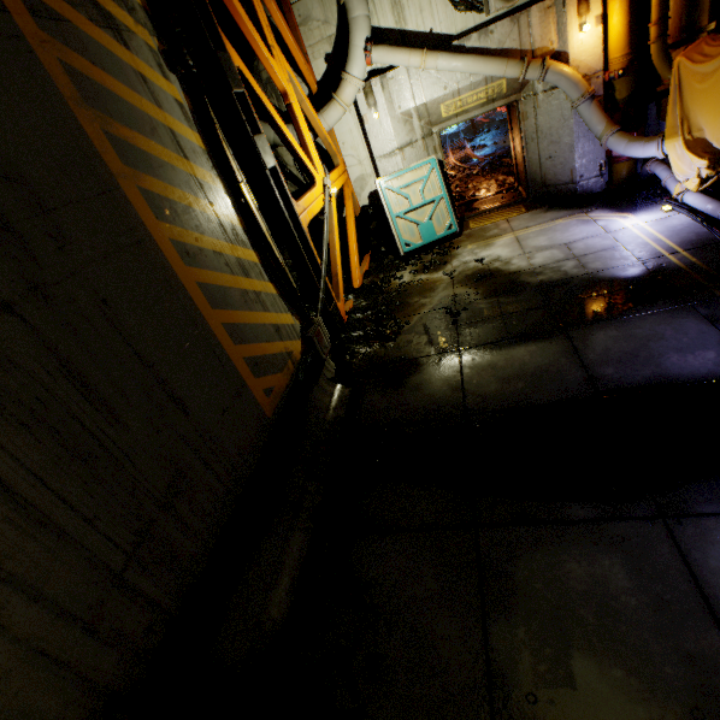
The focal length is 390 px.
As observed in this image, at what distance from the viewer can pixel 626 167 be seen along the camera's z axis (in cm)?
876

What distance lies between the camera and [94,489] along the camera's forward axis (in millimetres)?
2570

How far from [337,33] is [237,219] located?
6972mm

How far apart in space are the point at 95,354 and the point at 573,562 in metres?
4.02

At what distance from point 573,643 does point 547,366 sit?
10.4 ft

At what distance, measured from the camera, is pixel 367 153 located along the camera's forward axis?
10.0 m

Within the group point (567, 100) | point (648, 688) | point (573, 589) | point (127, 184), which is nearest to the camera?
point (648, 688)

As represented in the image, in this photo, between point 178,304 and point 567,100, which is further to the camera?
point 567,100

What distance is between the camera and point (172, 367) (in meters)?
3.38

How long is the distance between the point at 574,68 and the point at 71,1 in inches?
359

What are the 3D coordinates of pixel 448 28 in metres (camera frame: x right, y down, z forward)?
(1.93, -7.28, 8.32)

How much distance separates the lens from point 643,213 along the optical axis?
7617 mm

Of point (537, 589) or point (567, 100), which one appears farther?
point (567, 100)

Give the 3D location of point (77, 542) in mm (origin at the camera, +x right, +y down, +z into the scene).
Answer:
(-1766, 1135, 2417)

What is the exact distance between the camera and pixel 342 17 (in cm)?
849

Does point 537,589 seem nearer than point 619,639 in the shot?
No

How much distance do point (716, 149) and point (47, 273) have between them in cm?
955

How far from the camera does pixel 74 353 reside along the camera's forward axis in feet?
8.54

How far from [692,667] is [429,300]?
20.5ft

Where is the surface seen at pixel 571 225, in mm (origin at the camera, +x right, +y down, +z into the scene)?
(4572, -2924, 8325)

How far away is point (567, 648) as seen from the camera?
275 centimetres

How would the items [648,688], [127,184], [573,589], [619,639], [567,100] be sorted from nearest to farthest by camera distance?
[648,688], [619,639], [573,589], [127,184], [567,100]

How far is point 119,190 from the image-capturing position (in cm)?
320
